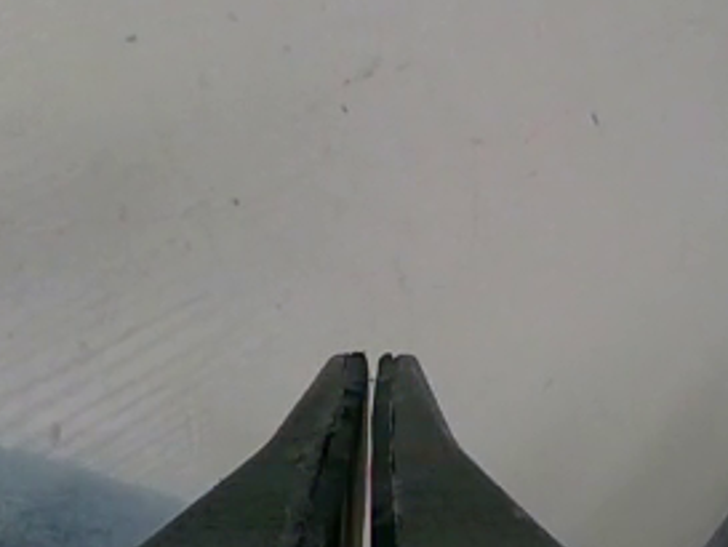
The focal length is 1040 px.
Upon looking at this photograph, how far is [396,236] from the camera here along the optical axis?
0.995 feet

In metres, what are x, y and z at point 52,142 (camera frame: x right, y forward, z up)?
(-0.071, 0.241, 0.030)

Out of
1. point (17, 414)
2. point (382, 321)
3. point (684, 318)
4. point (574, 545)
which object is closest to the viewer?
point (17, 414)

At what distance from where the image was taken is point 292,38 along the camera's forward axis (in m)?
0.285

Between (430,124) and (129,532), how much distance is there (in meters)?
0.146

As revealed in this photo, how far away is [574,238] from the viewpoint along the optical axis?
35.2cm

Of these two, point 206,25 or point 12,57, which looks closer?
point 12,57

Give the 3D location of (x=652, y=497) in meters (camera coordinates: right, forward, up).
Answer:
(0.102, 0.369, -0.079)

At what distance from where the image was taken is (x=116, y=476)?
0.246 metres

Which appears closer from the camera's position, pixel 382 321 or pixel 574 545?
pixel 382 321

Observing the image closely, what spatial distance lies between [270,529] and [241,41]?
0.674 ft

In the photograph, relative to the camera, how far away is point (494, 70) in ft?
1.094

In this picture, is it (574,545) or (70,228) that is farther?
(574,545)

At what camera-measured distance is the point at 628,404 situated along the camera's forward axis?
1.193 feet

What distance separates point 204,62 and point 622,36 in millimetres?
180

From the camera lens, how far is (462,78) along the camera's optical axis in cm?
32.4

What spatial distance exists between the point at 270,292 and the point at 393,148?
61 millimetres

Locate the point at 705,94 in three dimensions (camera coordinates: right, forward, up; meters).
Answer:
(0.138, 0.409, 0.072)

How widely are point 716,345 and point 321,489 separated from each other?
13.20 inches

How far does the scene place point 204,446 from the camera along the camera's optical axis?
0.855ft

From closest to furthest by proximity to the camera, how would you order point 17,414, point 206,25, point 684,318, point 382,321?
point 17,414 → point 206,25 → point 382,321 → point 684,318

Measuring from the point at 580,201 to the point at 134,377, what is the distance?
17.3cm

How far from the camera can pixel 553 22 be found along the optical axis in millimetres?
354
